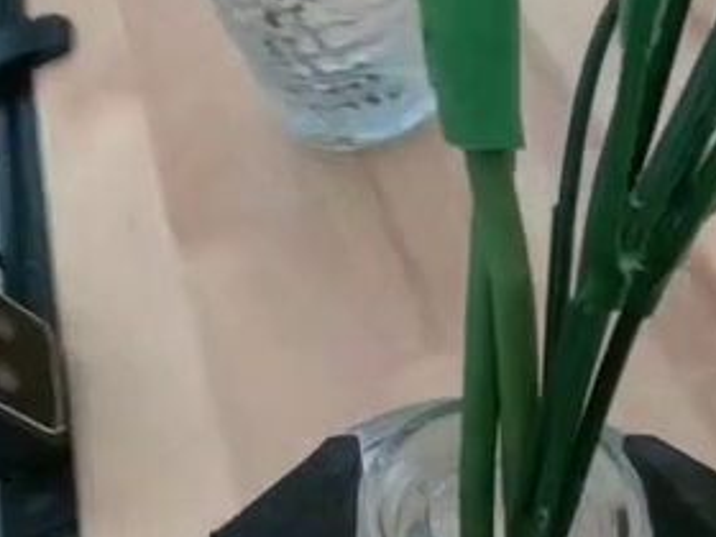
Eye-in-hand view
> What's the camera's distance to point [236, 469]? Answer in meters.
0.221m or so.
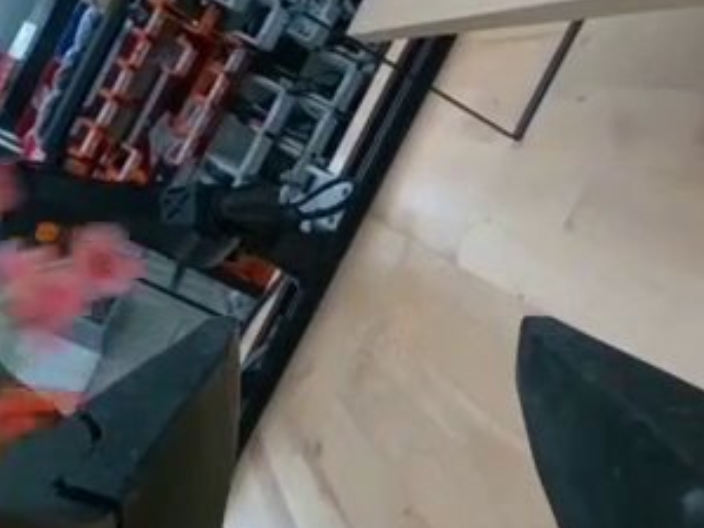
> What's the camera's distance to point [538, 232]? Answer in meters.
0.485m or so.
